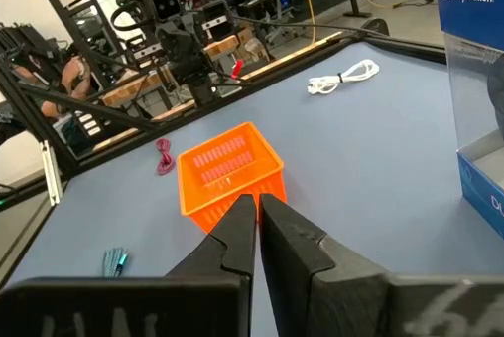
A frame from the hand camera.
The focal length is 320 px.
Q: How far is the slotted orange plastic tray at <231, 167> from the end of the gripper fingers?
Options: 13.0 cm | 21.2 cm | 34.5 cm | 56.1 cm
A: 34.5 cm
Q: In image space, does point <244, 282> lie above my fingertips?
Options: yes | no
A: no
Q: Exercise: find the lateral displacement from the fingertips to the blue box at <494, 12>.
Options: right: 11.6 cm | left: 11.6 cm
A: right: 11.6 cm
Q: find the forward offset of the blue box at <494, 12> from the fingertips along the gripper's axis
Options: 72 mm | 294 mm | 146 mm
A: 72 mm
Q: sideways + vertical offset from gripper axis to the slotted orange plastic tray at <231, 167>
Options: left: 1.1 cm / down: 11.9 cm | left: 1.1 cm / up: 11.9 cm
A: left: 1.1 cm / down: 11.9 cm
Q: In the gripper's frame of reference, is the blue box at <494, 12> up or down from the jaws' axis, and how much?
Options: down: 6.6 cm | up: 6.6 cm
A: up: 6.6 cm
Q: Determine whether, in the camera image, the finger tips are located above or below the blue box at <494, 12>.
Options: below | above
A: below
